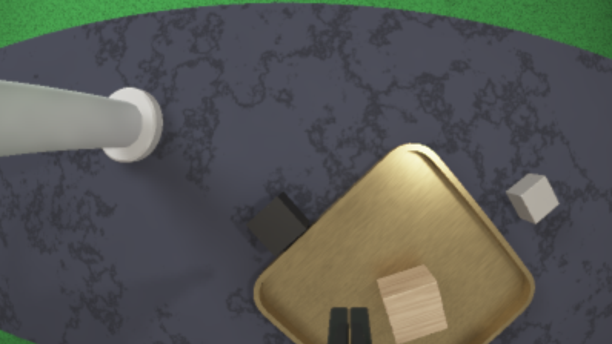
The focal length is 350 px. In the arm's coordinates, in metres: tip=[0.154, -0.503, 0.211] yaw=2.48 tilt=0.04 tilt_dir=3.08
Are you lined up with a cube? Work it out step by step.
Cube: pixel (279, 223)
Where the gripper would land: (340, 216)
Error right in the image ≈ -0.063 m
Error up in the image ≈ 0.001 m
Image right, in the arm's axes = (cos(yaw), sin(yaw)) = (cos(2.48), sin(2.48)) = (-0.789, 0.614)
Image up, in the arm's axes = (-sin(yaw), cos(yaw)) = (-0.614, -0.789)
Move = error right × image right + error up × image up = -0.063 × (-0.789, 0.614) + 0.001 × (-0.614, -0.789) = (0.049, -0.039) m
Target = tip + move = (0.154, -0.503) + (0.049, -0.039) = (0.203, -0.542) m
Distance to move = √(0.049² + (-0.039)²) = 0.063 m
Lined up (within 0.02 m)? 0.063 ≥ 0.02, so no
